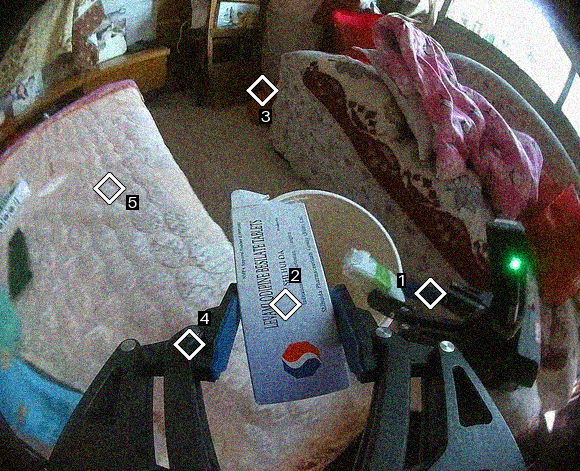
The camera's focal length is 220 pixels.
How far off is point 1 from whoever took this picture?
About 188 millimetres
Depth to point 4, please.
About 68 millimetres
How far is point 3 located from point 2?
About 1303 millimetres
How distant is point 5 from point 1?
About 384 millimetres
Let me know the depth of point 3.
About 1069 millimetres
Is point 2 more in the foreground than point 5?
Yes
